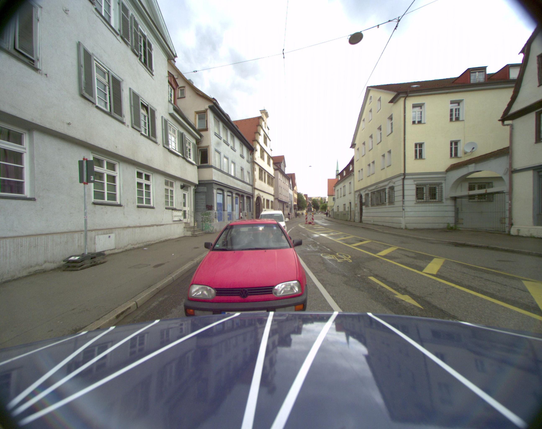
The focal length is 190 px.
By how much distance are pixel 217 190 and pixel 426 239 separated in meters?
14.4

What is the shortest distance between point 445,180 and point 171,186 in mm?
19973

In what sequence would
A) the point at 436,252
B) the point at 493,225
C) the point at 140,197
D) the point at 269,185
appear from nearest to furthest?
the point at 436,252 → the point at 140,197 → the point at 493,225 → the point at 269,185

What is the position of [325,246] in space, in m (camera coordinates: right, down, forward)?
(2.63, 1.45, 9.42)

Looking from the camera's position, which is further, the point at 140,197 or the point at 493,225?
the point at 493,225

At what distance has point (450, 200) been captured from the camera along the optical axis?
48.8 ft

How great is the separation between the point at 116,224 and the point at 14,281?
3.09 metres

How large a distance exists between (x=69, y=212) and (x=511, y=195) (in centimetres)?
1969

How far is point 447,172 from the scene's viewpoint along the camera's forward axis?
1492 cm

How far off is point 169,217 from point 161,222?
0.79 m

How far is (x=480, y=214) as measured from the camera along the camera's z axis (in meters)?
14.9

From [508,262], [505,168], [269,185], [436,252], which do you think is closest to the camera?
[508,262]

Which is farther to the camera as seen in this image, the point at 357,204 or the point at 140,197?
the point at 357,204

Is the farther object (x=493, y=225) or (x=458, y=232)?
(x=493, y=225)

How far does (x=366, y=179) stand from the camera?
22.9 meters

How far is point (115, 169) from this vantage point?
23.4ft

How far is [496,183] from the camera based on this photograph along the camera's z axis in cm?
1468

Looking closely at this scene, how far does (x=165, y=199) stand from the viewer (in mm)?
10446

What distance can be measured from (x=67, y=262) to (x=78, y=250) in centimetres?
42

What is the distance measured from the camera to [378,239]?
453 inches

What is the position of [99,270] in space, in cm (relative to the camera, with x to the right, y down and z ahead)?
(-491, 152, 542)

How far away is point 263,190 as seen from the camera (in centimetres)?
2788

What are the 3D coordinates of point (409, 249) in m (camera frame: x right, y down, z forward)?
(6.13, 1.45, 8.47)
